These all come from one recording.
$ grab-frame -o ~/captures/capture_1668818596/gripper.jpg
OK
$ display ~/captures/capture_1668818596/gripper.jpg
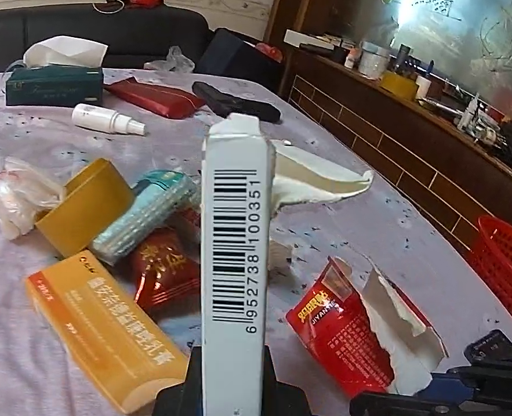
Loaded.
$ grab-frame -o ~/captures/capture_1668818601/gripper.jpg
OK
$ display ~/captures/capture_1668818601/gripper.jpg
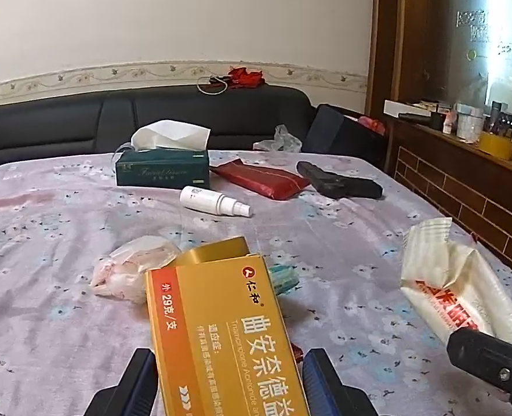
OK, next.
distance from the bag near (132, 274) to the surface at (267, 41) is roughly 68.7in
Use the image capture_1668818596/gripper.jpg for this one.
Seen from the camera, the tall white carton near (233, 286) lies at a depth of 2.9in.
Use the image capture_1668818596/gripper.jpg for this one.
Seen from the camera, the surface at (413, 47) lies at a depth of 40.5in.
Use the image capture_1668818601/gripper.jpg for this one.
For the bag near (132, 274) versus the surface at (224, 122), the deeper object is the surface at (224, 122).
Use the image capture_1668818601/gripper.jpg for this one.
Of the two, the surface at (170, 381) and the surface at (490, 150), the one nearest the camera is the surface at (170, 381).
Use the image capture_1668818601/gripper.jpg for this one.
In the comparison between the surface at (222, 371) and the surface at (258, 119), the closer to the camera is the surface at (222, 371).
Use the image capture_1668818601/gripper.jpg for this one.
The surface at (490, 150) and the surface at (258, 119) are 40.7in apart.
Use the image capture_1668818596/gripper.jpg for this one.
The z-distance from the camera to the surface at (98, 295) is 6.8in.
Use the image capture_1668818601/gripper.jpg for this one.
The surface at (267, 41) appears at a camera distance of 67.7in.
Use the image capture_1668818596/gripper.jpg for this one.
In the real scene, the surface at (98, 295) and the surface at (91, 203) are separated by 2.2in, point to point.
